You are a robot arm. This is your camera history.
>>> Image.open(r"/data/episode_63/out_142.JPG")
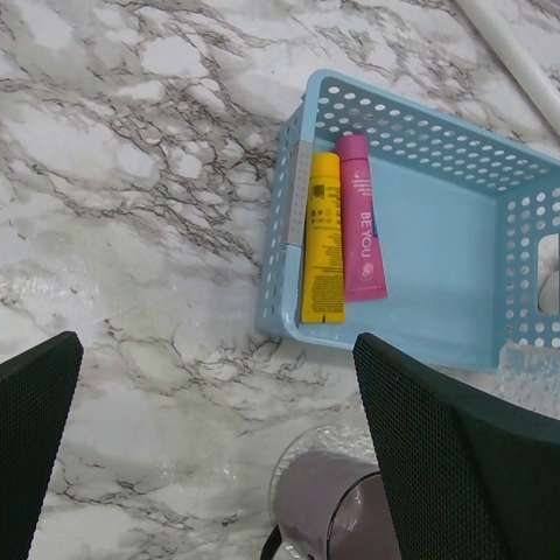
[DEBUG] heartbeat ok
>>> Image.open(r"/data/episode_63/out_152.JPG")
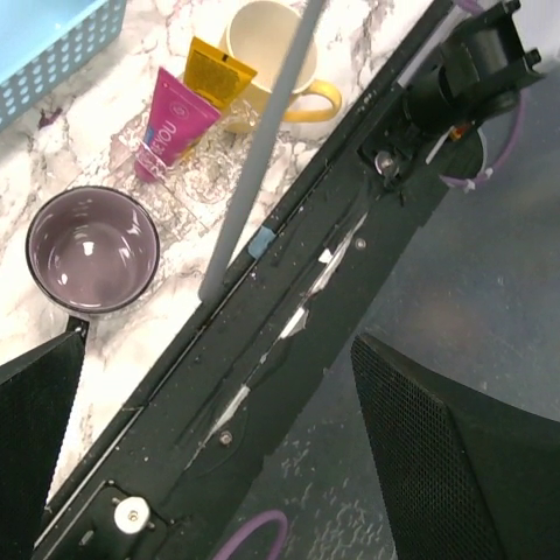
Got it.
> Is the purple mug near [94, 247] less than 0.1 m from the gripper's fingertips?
No
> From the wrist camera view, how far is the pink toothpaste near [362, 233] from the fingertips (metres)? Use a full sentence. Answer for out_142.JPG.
The separation between the fingertips and the pink toothpaste near [362, 233] measures 0.30 m.
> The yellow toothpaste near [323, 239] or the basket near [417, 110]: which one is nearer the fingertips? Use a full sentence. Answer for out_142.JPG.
Between the yellow toothpaste near [323, 239] and the basket near [417, 110], my fingertips are closest to the yellow toothpaste.
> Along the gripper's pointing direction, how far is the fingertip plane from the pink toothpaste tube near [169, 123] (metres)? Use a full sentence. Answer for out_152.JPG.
The forward offset of the pink toothpaste tube near [169, 123] from the gripper's fingertips along the tool axis is 0.20 m.
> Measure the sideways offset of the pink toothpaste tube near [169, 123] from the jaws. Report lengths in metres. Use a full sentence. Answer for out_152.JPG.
Compared with the fingertips, the pink toothpaste tube near [169, 123] sits off to the side by 0.04 m left.
